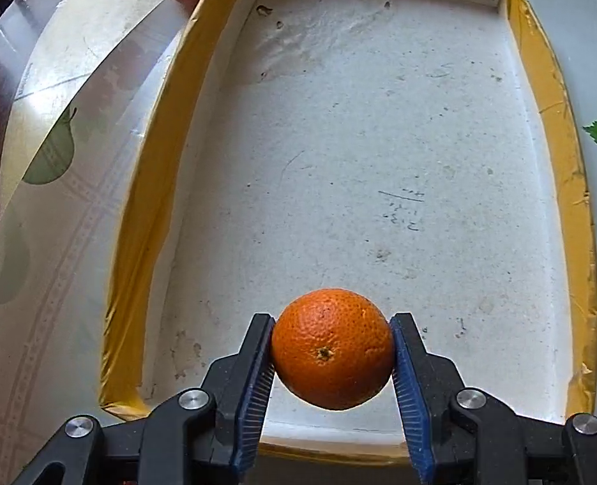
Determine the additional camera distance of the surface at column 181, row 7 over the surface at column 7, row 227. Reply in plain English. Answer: The depth gap between the surface at column 7, row 227 and the farther surface at column 181, row 7 is 10.6 cm.
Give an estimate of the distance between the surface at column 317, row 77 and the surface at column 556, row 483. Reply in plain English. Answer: The distance from the surface at column 317, row 77 to the surface at column 556, row 483 is 21.3 cm.
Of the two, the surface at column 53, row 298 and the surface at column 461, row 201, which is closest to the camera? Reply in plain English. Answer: Between the surface at column 53, row 298 and the surface at column 461, row 201, the one closer to the camera is the surface at column 53, row 298.
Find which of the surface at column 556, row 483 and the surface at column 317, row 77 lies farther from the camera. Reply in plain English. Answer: Seen from the camera, of the surface at column 556, row 483 and the surface at column 317, row 77 the further one is the surface at column 317, row 77.
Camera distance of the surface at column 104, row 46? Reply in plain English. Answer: The camera is separated from the surface at column 104, row 46 by 27.4 cm.
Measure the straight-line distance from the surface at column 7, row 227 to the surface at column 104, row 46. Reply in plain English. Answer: The distance of the surface at column 7, row 227 from the surface at column 104, row 46 is about 21.5 cm.
